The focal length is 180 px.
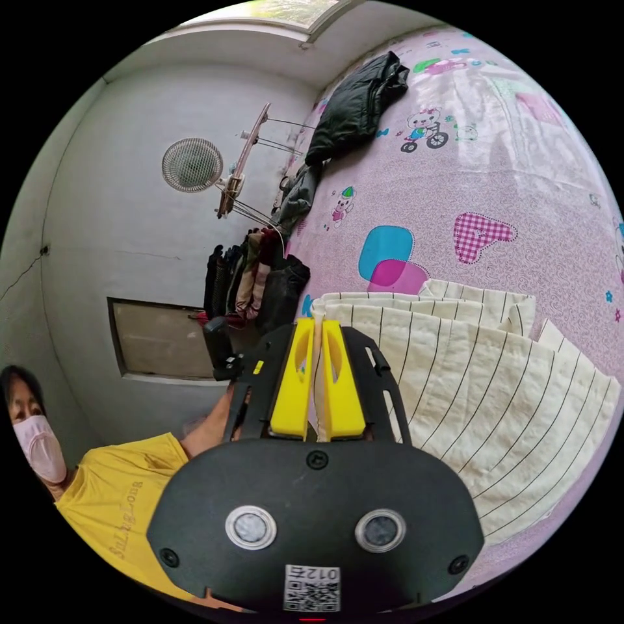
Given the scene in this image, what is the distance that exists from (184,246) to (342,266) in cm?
139.9

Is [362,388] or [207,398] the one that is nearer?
[362,388]

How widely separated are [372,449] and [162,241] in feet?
5.677

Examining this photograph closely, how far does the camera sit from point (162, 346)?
147.8 centimetres

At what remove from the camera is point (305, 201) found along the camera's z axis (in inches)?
26.81

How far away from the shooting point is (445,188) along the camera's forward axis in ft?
0.724

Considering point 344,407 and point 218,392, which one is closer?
point 344,407

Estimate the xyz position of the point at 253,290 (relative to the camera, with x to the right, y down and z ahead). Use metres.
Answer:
(-0.369, -0.176, 1.080)

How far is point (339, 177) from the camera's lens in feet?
1.735

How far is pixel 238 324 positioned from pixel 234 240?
74.0 cm

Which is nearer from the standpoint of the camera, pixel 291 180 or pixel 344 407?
pixel 344 407

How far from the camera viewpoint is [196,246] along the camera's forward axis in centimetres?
123.2

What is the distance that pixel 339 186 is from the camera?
1.718 feet

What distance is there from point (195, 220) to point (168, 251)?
33.3 centimetres

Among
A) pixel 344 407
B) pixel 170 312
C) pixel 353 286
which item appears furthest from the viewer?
pixel 170 312

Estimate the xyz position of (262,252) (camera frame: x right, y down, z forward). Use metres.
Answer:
(-0.298, -0.386, 0.989)

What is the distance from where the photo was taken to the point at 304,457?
0.045 m

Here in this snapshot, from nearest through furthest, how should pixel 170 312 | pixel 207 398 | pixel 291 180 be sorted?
pixel 291 180
pixel 170 312
pixel 207 398

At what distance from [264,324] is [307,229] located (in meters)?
0.434

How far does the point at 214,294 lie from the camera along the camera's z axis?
3.296ft

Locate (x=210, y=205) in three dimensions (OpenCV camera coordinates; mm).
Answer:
(-811, -889, 1134)

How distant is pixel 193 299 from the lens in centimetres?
142.3

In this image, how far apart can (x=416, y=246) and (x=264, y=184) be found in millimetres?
1542
